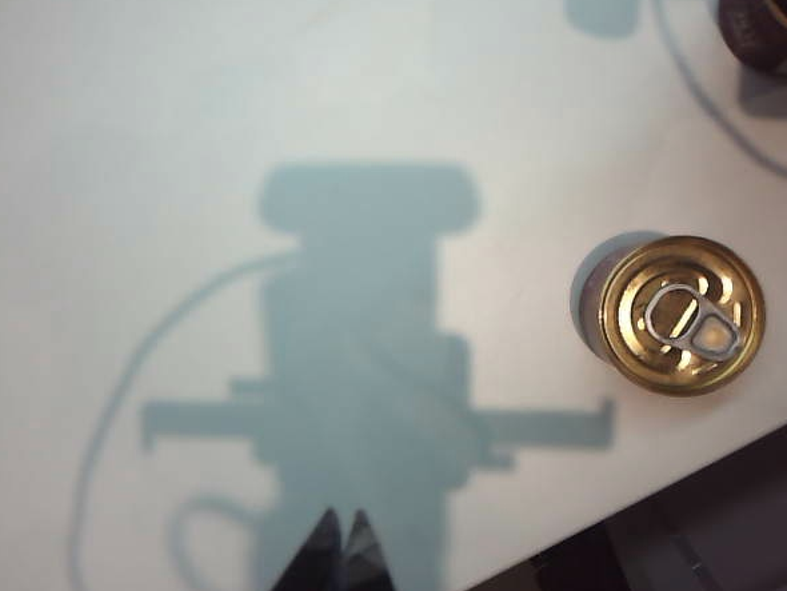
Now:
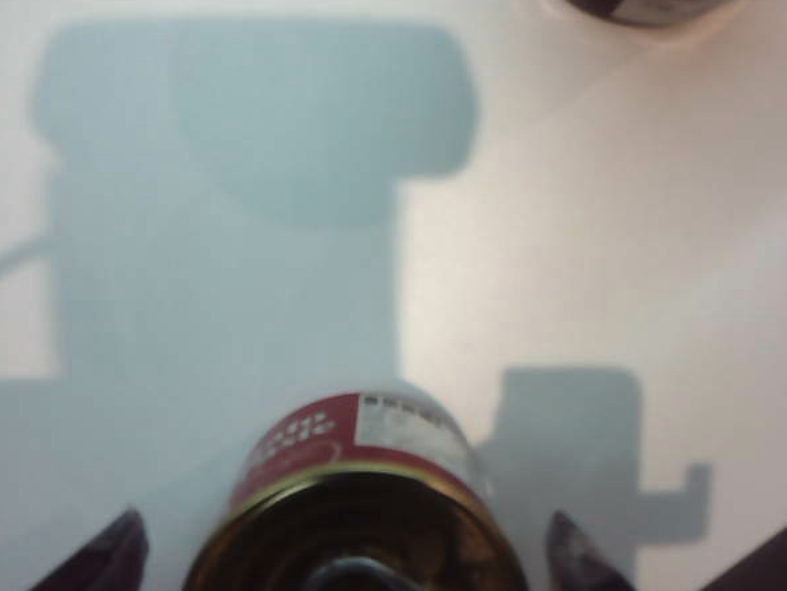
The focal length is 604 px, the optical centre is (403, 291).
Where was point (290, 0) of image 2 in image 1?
[650, 46]
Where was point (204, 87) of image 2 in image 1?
[602, 81]
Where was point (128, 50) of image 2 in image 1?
[570, 61]
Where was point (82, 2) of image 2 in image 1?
[553, 38]
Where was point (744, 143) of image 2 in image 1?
out of view
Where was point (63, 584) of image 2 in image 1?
on the gripper
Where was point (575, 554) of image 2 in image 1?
on the gripper
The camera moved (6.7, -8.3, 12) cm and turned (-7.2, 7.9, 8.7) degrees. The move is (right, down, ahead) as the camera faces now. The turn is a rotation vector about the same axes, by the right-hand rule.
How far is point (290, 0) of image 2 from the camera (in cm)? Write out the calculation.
In image 1: (650, 46)
Lens distortion: small
Corrected for the turn = (650, 46) rotated by (7.2, -7.9, -8.7) degrees = (524, -65)
Parallax in x = 524 - 290 = 234 px
Pixels from centre = 524 - 403 = 121 px
Depth = (focal length * move right - pixels from centre * move ahead) / parallax = (604 * 6.7 - 121 * 12) / 234 = (4046.8 - 1452) / 234 = 2594.8 / 234 = 11.1 cm
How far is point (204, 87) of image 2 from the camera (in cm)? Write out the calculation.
In image 1: (602, 81)
Lens distortion: small
Corrected for the turn = (602, 81) rotated by (7.2, -7.9, -8.7) degrees = (482, -22)
Parallax in x = 482 - 204 = 278 px
Pixels from centre = 482 - 403 = 79 px
Depth = (focal length * move right - pixels from centre * move ahead) / parallax = (604 * 6.7 - 79 * 12) / 278 = (4046.8 - 948) / 278 = 3098.8 / 278 = 11.1 cm
